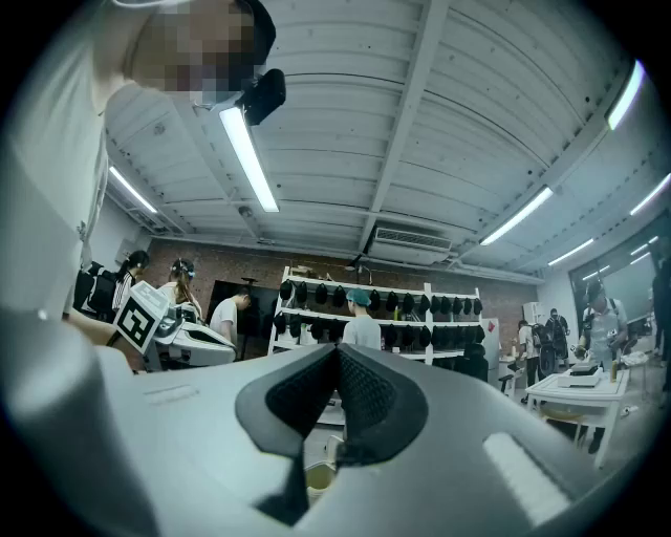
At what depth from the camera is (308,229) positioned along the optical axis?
278.5 cm

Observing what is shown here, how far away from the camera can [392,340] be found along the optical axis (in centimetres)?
174.3

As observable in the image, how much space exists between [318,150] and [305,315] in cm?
184.4

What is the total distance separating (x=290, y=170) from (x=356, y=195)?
0.864m

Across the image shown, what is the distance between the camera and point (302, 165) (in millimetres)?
1563

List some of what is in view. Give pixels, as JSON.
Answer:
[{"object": "bin", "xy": [316, 478]}]

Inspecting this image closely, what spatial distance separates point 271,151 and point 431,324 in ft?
9.281

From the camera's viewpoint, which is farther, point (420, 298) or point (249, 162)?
point (420, 298)

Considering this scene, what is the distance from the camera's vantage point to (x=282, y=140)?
128.3cm

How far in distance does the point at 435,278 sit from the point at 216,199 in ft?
13.708

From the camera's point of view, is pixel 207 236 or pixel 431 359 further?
pixel 207 236

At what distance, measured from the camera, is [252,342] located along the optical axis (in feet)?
7.323

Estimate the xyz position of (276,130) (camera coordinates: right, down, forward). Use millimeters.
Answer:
(-596, -1308, 1185)

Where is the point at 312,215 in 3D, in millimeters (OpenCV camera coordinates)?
(-398, -803, 2407)

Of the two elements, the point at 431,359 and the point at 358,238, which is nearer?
the point at 431,359

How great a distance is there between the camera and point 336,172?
5.340ft

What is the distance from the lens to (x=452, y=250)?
2.643 metres

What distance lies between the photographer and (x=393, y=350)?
1789mm
